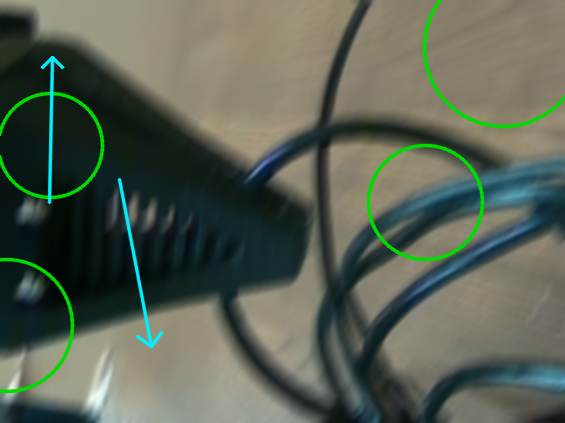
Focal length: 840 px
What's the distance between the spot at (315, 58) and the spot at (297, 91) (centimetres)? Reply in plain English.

They're about 3.4cm apart.

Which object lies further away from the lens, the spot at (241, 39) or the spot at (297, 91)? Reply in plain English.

The spot at (241, 39).

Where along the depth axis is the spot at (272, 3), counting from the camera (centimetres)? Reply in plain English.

The depth is 80.5cm.

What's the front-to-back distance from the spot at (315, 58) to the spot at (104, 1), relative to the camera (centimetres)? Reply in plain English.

Estimated 33.6cm.

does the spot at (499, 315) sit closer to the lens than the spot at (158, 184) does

no

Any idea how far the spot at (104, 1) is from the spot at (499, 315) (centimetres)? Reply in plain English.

The distance is about 74.5cm.

